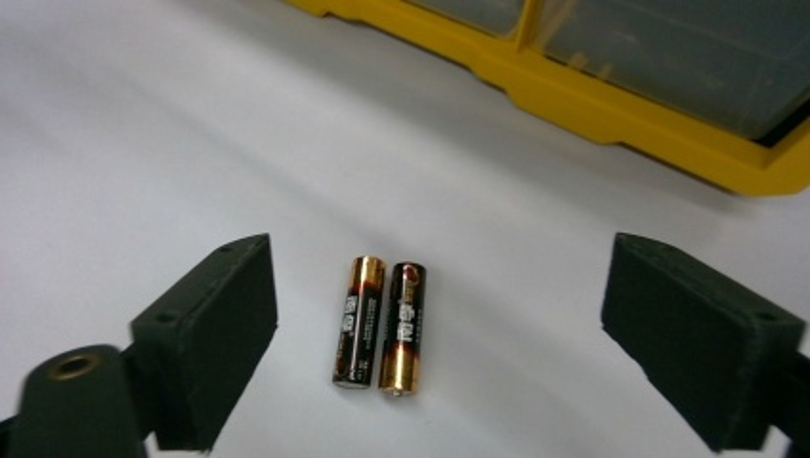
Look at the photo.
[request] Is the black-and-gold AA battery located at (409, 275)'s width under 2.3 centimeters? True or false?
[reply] True.
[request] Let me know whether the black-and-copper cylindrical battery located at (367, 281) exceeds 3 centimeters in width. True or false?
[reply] False.
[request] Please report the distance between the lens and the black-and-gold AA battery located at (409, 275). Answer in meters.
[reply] 0.162 meters.
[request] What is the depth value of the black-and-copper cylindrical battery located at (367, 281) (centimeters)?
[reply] 16.1 centimeters.
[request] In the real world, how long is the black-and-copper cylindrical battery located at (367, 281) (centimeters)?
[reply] 4.8 centimeters.
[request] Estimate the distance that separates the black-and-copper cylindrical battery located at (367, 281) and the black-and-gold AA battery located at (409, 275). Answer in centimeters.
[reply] 1.6 centimeters.
